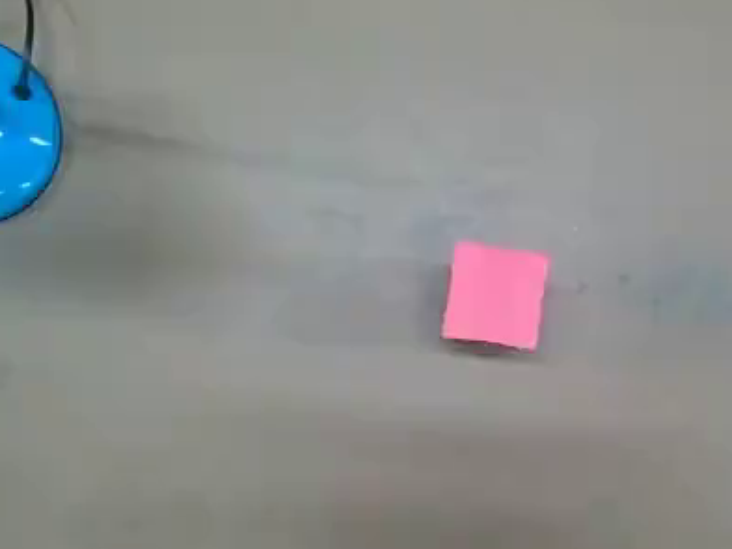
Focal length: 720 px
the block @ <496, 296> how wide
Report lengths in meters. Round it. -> around 0.06 m
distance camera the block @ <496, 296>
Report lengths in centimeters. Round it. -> around 45 cm
